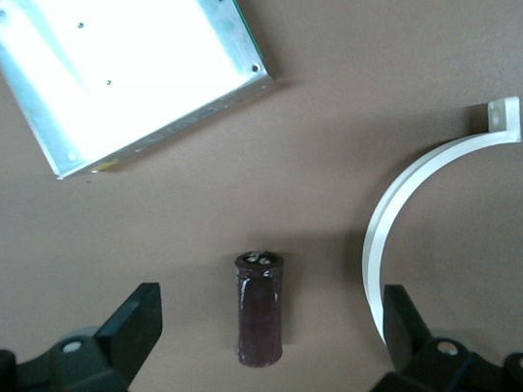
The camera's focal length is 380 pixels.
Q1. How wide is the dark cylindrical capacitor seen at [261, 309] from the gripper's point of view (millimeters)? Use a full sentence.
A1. Side to side, the width of the dark cylindrical capacitor seen at [261, 309] is about 26 mm.

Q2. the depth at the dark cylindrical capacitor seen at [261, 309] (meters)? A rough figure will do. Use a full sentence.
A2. The dark cylindrical capacitor seen at [261, 309] sits 0.22 m from the camera.

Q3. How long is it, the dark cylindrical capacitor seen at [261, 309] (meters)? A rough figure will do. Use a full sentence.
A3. Tip to tip, the dark cylindrical capacitor seen at [261, 309] measures about 0.07 m.

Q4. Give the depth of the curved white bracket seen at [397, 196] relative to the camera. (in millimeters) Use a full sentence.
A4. In this image, the depth of the curved white bracket seen at [397, 196] is roughly 211 mm.

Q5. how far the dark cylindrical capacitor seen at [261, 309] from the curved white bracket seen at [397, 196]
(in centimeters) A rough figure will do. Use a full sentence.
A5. As the crow flies, the dark cylindrical capacitor seen at [261, 309] to the curved white bracket seen at [397, 196] is 10 cm.

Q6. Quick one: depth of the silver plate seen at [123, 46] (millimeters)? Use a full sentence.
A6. From the lens, the silver plate seen at [123, 46] is about 199 mm away.

